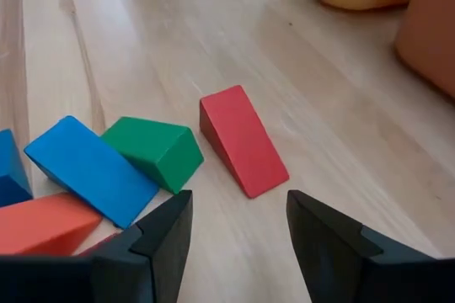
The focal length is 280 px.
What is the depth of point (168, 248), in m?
0.071
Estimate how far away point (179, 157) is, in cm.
15.0
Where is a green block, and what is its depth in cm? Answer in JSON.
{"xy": [154, 151], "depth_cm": 14.3}
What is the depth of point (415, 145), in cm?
17.9
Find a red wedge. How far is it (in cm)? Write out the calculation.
Location: (242, 139)
Opposite edges: (213, 93), (266, 191)
Size in pixels = sqrt((266 - 213)**2 + (191 - 93)**2) = 111 px
Physical size ~ 6.5 cm
Distance from the camera = focal length * physical size / size in pixels = 280 * 6.5 / 111 = 16.4 cm
